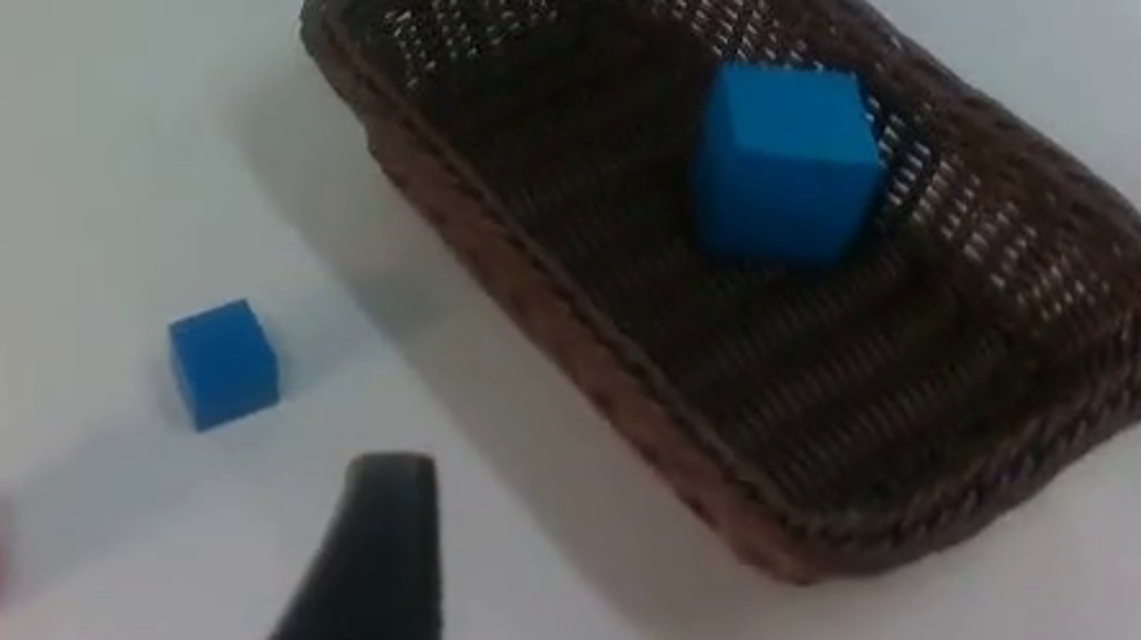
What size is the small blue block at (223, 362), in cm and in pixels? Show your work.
Actual size ~ 3.7 cm
Edge pixels: (206, 313), (242, 414)
Apparent size = sqrt((242 - 206)**2 + (414 - 313)**2) = 107 px
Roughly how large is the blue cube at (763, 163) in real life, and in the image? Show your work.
Actual size ~ 6.6 cm
Edge pixels: (693, 157), (883, 175)
Apparent size = sqrt((883 - 693)**2 + (175 - 157)**2) = 191 px
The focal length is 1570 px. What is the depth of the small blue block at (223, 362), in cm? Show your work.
Depth = focal length * actual size / apparent size = 1570 * 3.7 / 107 = 54.3 cm
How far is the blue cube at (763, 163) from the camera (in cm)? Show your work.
Depth = focal length * actual size / apparent size = 1570 * 6.6 / 191 = 54.3 cm
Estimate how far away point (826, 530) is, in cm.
42.8
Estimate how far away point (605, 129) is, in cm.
61.9
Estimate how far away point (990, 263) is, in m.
0.558
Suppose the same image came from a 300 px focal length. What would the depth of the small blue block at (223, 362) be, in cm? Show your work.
Depth = focal length * actual size / apparent size = 300 * 3.7 / 107 = 10.4 cm
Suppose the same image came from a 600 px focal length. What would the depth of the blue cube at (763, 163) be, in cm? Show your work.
Depth = focal length * actual size / apparent size = 600 * 6.6 / 191 = 20.7 cm
